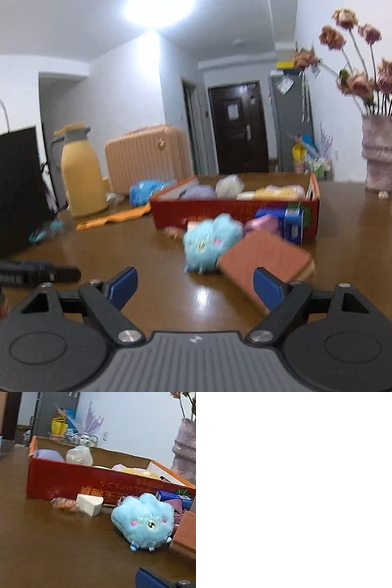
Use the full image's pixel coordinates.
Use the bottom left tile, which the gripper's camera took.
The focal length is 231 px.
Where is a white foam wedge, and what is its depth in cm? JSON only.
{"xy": [89, 503], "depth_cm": 36.4}
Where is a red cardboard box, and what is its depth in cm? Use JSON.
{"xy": [91, 484], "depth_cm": 37.9}
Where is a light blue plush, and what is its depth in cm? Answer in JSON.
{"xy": [143, 520], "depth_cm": 29.6}
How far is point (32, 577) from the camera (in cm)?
21.5
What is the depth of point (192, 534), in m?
0.277
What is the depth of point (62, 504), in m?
0.361
